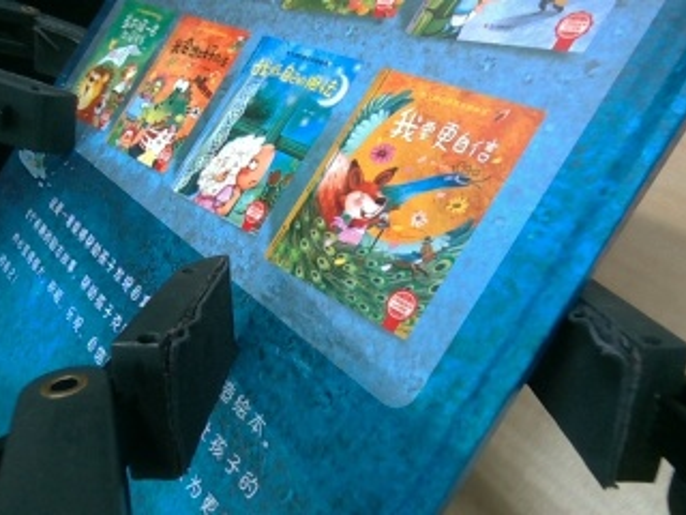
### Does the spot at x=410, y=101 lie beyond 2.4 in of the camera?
Yes

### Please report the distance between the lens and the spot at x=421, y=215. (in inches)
From the lens, the spot at x=421, y=215 is about 3.4 in away.

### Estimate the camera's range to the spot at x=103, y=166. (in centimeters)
The spot at x=103, y=166 is at a depth of 16.7 cm.

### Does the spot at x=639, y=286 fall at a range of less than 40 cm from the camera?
Yes

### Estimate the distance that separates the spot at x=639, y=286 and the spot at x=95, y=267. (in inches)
The direct distance between the spot at x=639, y=286 and the spot at x=95, y=267 works out to 7.5 in.

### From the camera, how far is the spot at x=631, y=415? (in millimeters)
The spot at x=631, y=415 has a depth from the camera of 66 mm.

